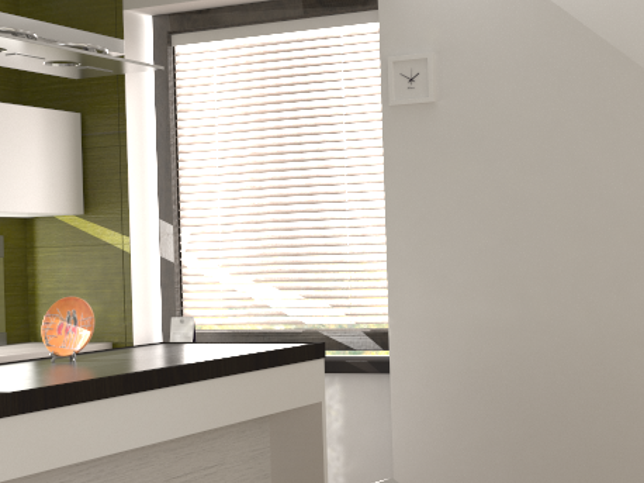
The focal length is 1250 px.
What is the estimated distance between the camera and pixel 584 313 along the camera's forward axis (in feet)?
14.0

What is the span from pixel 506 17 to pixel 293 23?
1.08 m

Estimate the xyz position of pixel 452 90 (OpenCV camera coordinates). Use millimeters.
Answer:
(472, -545, 4498)

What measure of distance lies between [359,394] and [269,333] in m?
0.56

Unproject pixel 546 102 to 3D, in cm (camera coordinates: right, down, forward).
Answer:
(79, -49, 432)

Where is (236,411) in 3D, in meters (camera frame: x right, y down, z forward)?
(-0.25, 0.50, 3.70)

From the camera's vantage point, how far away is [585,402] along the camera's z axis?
4259mm

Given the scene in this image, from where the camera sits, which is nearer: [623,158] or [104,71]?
[104,71]

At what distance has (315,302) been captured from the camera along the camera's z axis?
16.8ft

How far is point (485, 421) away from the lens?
4442mm

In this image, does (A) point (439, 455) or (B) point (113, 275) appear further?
(B) point (113, 275)

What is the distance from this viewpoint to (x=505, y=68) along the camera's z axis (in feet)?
14.4

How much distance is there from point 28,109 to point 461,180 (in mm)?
1839

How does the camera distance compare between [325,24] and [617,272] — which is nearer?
[617,272]

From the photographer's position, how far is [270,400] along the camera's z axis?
3868 mm

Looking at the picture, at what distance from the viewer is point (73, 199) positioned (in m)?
5.37

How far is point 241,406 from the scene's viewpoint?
3723mm

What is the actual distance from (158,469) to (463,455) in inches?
49.7

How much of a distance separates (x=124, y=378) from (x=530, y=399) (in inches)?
66.0

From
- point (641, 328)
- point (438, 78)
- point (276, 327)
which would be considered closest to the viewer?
point (641, 328)

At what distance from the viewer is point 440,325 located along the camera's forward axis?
4.52 m

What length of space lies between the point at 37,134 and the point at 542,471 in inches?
96.3

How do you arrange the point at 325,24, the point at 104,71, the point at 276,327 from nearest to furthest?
1. the point at 104,71
2. the point at 325,24
3. the point at 276,327
